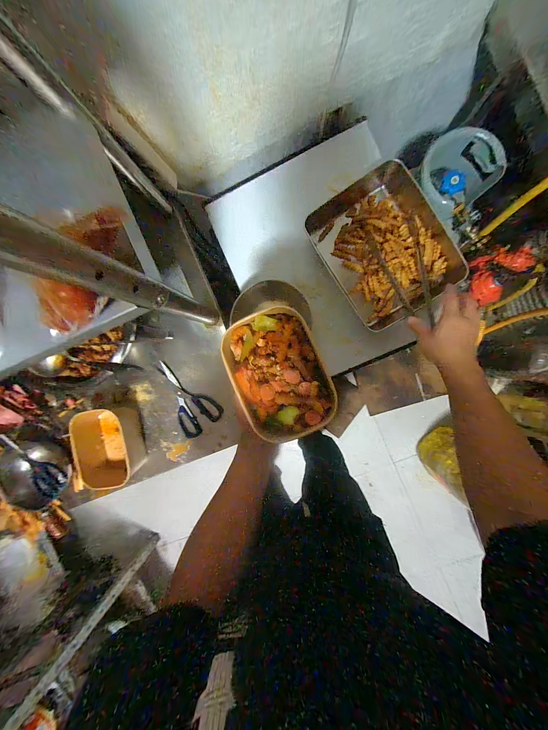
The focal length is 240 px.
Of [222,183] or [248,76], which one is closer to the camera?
[248,76]

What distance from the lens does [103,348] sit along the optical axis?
0.533 metres

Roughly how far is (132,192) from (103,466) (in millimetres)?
627

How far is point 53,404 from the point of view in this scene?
1.909 feet

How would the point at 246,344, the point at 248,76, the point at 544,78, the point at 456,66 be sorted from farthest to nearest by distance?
the point at 456,66 → the point at 544,78 → the point at 248,76 → the point at 246,344

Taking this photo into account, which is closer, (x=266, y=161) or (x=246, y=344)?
(x=246, y=344)

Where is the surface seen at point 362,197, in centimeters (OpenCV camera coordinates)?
(21.2, -40.2, 58.1)

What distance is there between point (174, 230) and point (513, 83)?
3.009 feet

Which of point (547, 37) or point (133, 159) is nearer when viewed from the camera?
point (133, 159)

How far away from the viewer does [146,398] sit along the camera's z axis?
1.926ft

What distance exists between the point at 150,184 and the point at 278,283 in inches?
12.56

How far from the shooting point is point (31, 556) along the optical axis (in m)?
0.631

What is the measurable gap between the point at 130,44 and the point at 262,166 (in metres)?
0.316

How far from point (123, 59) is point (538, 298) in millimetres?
1111

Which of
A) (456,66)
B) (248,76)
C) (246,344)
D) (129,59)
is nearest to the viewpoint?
(246,344)

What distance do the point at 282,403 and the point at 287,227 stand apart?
47.1 centimetres

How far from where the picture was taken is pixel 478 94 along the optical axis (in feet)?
2.188

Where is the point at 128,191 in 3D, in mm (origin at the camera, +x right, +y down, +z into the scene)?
(-274, -327, 456)

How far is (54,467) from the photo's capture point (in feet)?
1.857

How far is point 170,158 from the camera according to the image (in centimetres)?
54.7

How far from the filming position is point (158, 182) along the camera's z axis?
0.502 meters

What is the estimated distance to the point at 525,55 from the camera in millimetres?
570

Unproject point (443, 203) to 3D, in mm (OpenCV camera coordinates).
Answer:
(482, -458, 688)
